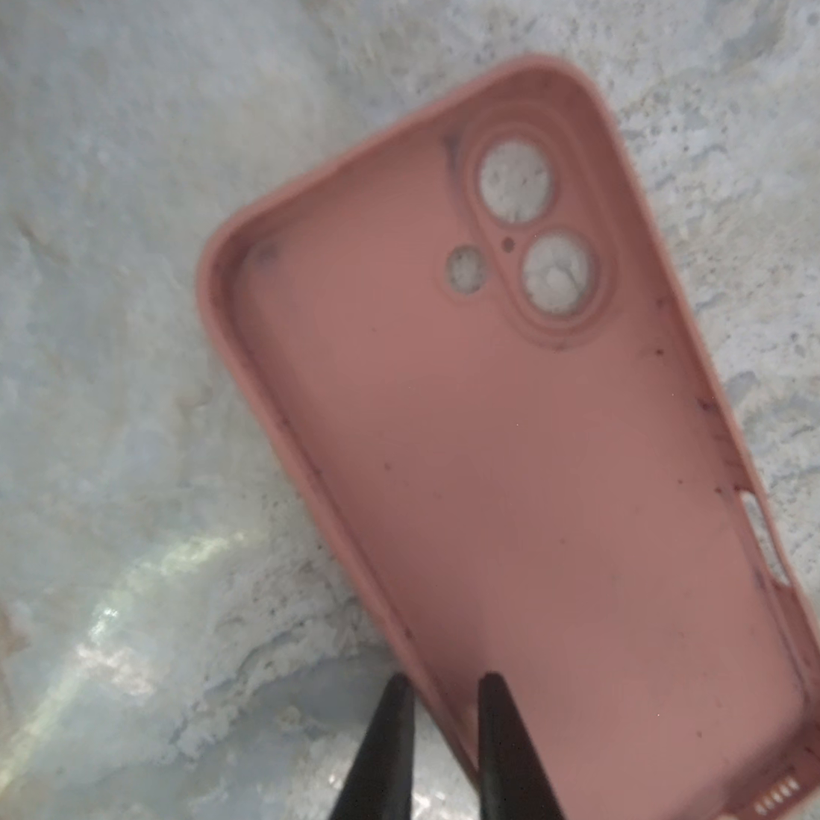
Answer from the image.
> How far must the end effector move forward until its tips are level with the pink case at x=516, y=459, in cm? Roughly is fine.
approx. 2 centimeters
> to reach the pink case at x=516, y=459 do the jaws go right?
yes
